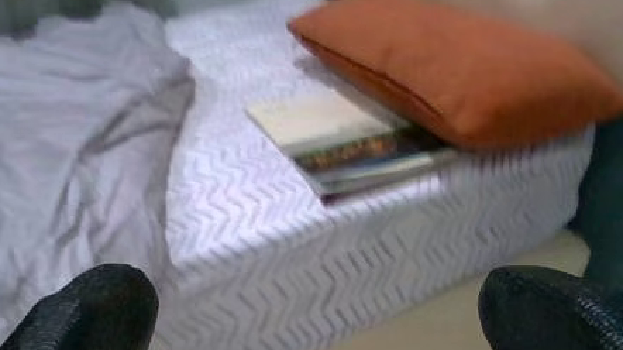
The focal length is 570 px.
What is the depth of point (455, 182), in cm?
68.6
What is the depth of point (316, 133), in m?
0.770
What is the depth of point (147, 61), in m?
1.006
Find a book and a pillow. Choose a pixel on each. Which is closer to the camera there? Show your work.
Book: pixel (348, 144), depth ≈ 73.5 cm
Pillow: pixel (484, 81), depth ≈ 62.5 cm
Comparison: 62.5 < 73.5
Answer: pillow
